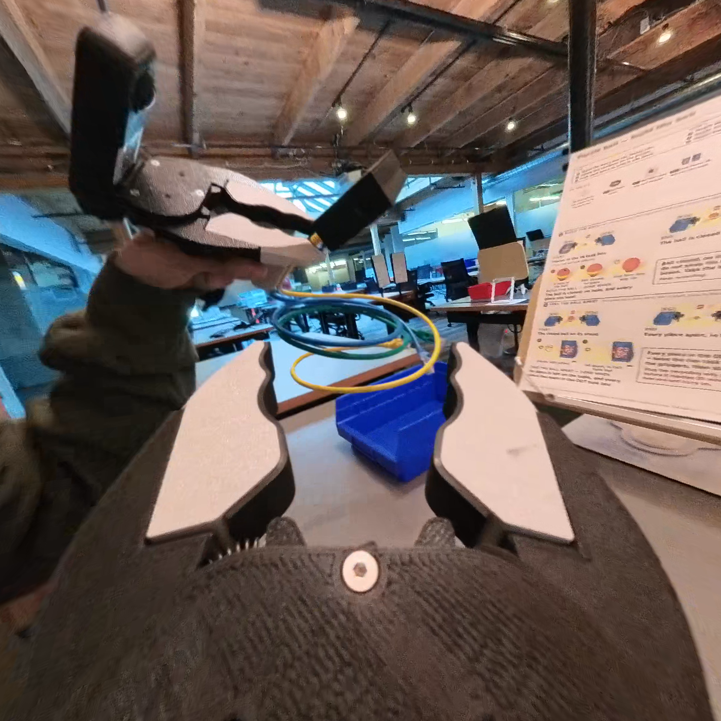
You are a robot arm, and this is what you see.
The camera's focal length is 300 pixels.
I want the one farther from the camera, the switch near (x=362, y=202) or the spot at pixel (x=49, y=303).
spot at pixel (x=49, y=303)
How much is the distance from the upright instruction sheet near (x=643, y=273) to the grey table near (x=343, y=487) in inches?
21.3
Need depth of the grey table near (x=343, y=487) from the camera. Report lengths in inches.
20.2
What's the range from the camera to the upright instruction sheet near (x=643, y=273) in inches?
16.1
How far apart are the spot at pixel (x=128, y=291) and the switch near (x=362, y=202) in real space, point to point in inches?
8.2
